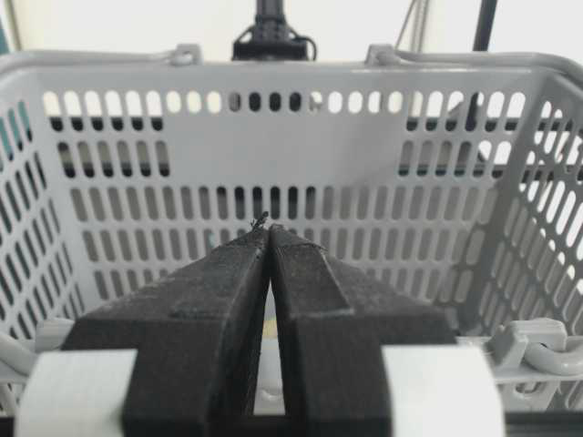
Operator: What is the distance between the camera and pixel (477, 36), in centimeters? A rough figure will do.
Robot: 140 cm
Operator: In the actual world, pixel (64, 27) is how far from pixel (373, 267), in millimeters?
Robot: 1060 mm
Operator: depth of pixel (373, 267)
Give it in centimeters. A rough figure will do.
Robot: 54 cm
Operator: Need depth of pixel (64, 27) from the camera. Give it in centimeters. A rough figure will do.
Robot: 130 cm
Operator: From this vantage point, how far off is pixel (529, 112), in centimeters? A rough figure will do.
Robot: 44 cm
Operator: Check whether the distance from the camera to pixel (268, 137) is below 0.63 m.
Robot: Yes
